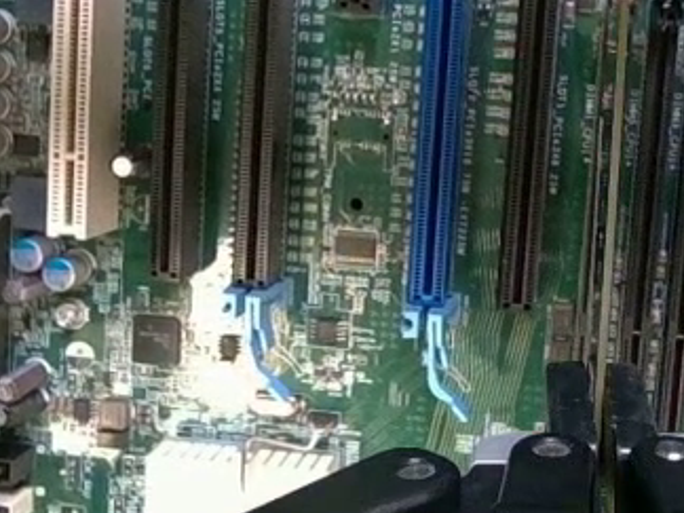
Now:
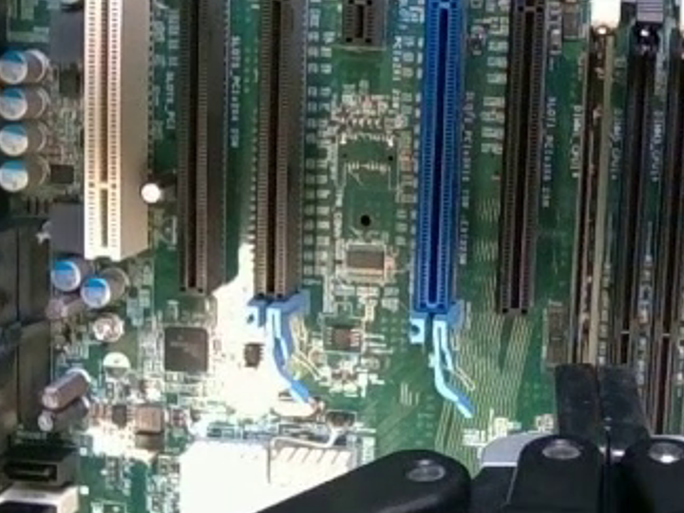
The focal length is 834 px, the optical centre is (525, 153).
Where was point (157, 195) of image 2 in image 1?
[128, 169]
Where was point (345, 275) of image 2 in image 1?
[332, 263]
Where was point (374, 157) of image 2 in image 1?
[368, 135]
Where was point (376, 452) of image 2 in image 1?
[362, 455]
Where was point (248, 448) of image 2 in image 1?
[221, 449]
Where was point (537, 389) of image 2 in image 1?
[538, 392]
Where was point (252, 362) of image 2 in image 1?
[228, 355]
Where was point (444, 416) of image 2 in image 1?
[436, 420]
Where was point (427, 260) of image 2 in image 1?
[423, 249]
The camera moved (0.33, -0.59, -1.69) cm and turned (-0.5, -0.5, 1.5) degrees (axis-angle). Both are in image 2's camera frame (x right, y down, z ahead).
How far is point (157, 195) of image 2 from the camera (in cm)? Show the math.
Same point in image 1: (128, 169)
Lens distortion: small
Without the rotation = (128, 169) rotated by (0.5, 0.5, -1.5) degrees = (137, 172)
Parallax in y = 172 - 195 = -23 px
Pixels from centre = 172 - 153 = 19 px
Depth = (focal length · move down - pixels from centre · move ahead) / parallax = (834 · (-0.59) - 19 · (-1.69)) / (-23) = (-492.06 - (-32.11)) / (-23) = -459.95 / (-23) = 20.0 cm
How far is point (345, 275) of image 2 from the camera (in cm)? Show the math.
Same point in image 1: (332, 263)
Lens distortion: small
Without the rotation = (332, 263) rotated by (0.5, 0.5, -1.5) degrees = (343, 260)
Parallax in y = 260 - 275 = -15 px
Pixels from centre = 260 - 153 = 107 px
Depth = (focal length · move down - pixels from centre · move ahead) / parallax = (834 · (-0.59) - 107 · (-1.69)) / (-15) = (-492.06 - (-180.83)) / (-15) = -311.23 / (-15) = 20.7 cm
